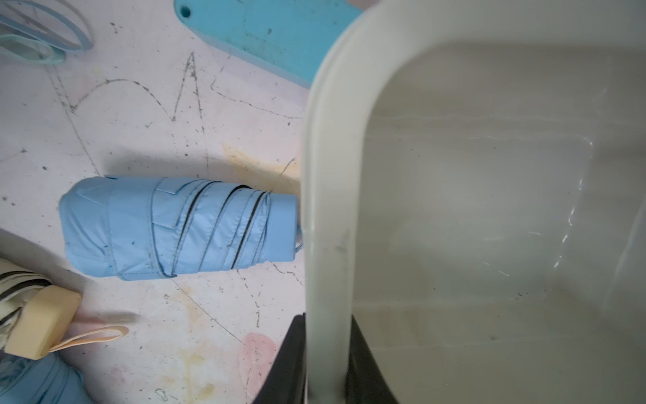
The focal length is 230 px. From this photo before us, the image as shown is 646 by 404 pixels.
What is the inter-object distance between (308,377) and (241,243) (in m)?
0.12

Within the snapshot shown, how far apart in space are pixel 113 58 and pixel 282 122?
0.13 metres

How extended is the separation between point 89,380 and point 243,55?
331 millimetres

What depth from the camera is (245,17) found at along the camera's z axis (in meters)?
0.14

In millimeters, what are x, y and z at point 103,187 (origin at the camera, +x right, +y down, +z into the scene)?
(-150, -7, 157)

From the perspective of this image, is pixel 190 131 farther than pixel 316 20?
Yes

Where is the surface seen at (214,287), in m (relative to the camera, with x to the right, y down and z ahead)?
(-0.101, 0.080, 0.217)

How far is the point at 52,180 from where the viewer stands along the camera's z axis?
182mm

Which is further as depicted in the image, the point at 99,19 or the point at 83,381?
the point at 83,381

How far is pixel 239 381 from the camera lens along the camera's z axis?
0.25 m

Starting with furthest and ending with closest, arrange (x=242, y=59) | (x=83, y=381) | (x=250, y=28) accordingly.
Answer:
(x=83, y=381), (x=242, y=59), (x=250, y=28)

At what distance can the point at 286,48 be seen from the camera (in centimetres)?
14.7

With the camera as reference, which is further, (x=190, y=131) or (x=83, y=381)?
(x=83, y=381)

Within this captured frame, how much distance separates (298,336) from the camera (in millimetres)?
77

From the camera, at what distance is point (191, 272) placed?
0.577 feet

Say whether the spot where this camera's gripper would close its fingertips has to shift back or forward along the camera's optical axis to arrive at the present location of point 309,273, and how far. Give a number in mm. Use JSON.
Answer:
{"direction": "back", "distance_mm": 38}

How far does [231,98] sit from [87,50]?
0.339ft

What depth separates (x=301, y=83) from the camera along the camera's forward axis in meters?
0.17

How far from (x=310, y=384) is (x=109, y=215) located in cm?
17.0

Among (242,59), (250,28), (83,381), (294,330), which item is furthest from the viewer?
(83,381)

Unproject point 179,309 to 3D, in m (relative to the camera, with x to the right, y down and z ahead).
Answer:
(-0.137, 0.102, 0.220)

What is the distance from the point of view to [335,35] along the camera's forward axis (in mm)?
146

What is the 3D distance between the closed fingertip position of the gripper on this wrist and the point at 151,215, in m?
0.14

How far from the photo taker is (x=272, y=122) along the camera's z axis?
18.5 cm

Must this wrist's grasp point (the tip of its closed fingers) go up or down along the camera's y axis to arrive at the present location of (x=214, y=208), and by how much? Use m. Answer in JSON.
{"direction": "up", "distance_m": 0.043}

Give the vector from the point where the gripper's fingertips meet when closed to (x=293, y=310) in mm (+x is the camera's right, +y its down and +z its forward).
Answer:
(-28, 57, 136)

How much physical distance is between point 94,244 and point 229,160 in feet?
0.34
